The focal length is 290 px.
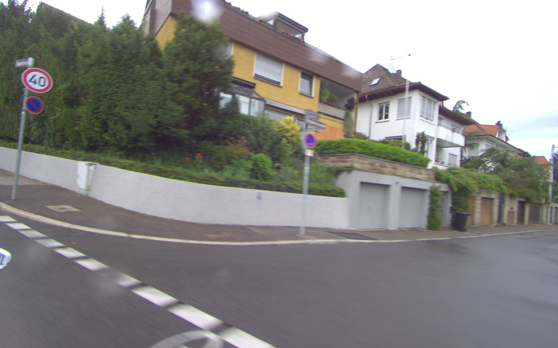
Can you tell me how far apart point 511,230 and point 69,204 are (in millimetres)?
25323

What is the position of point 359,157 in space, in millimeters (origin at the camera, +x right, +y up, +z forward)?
(3369, 1004, 12155)

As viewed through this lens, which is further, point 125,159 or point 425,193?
point 425,193

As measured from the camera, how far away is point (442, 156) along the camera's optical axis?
106 feet

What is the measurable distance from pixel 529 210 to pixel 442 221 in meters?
18.8

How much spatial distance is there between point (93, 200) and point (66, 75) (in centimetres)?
515

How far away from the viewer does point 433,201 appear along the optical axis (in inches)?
621

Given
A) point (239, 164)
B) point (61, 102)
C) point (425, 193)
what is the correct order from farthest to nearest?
point (425, 193), point (61, 102), point (239, 164)

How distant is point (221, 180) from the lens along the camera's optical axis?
884cm

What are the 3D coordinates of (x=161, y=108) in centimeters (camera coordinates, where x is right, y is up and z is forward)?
(-353, 210, 853)

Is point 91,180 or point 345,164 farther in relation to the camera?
point 345,164

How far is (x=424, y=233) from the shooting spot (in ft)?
45.7

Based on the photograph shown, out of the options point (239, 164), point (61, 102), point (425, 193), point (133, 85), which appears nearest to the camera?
point (133, 85)

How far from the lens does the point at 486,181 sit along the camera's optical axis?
20025 mm

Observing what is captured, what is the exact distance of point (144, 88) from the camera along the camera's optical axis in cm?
838

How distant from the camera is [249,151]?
1047cm

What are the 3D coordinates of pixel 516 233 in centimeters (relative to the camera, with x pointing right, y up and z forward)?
(1531, -325, 1857)

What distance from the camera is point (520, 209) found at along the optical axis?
26406 mm

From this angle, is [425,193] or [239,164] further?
[425,193]

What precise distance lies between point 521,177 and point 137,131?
31776 millimetres

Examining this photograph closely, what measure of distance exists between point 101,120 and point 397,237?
38.3 feet

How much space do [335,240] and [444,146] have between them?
95.5 feet

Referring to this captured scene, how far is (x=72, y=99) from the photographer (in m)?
10.4
